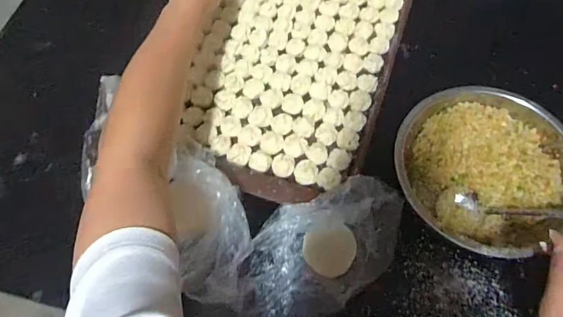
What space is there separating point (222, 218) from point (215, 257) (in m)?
0.038

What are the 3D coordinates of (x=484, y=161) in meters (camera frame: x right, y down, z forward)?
(0.229, 0.003, 0.448)

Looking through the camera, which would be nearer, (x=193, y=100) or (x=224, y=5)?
(x=193, y=100)

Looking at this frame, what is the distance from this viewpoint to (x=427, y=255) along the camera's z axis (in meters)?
0.442

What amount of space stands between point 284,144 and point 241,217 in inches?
4.85

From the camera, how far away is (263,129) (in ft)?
1.655

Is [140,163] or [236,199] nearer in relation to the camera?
[140,163]

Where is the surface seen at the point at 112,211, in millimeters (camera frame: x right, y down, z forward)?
(-130, 40, 313)

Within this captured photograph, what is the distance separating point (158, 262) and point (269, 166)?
0.223 metres

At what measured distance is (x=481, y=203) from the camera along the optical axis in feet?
1.470

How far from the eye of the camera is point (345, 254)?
1.449 feet

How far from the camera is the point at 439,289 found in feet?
1.395

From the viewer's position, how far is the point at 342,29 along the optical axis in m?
0.566

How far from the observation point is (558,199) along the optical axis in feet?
1.374

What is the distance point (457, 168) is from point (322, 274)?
0.197m

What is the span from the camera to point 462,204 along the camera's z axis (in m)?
0.455

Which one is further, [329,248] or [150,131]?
[329,248]

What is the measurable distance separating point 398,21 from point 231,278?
41.6 cm

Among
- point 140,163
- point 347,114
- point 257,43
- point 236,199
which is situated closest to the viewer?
point 140,163

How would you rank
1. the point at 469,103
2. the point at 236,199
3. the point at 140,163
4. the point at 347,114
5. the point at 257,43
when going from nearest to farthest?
the point at 140,163, the point at 236,199, the point at 469,103, the point at 347,114, the point at 257,43

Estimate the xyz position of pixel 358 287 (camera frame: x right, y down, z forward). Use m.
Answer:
(0.082, 0.138, 0.428)

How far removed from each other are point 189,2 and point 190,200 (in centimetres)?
21.4

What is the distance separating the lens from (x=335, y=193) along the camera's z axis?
453 mm
